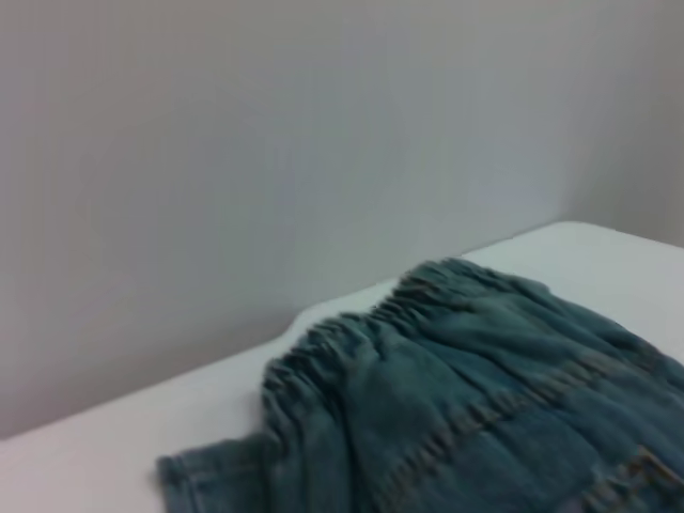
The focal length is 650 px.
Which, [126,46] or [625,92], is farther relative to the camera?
[625,92]

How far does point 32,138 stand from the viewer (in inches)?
11.96

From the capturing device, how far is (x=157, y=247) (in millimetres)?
366

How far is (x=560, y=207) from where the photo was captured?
2.319 ft

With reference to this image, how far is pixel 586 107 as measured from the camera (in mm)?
684

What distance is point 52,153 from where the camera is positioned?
1.024 feet

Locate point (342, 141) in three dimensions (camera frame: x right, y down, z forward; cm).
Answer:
(0.6, -8.0, 44.7)

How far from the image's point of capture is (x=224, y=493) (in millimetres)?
281

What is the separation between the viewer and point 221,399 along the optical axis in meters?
0.352

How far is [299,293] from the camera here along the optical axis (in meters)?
0.457

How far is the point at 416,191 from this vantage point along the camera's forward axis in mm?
521

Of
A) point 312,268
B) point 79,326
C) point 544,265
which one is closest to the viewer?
point 79,326

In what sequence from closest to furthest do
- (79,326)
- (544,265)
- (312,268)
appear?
1. (79,326)
2. (312,268)
3. (544,265)

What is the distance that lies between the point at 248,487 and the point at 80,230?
0.154 meters

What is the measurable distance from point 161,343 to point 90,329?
0.047m

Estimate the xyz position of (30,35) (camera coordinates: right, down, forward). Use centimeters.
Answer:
(-13.4, -9.9, 29.1)

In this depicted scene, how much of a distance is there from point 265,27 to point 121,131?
0.351 ft

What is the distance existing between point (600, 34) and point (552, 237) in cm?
21.1

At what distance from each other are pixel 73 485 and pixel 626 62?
69.1cm

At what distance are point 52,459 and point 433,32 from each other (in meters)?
0.374

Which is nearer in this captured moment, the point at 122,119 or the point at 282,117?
the point at 122,119

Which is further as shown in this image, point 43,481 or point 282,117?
point 282,117

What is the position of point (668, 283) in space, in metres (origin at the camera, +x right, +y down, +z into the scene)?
(0.280, 0.021, 0.552)
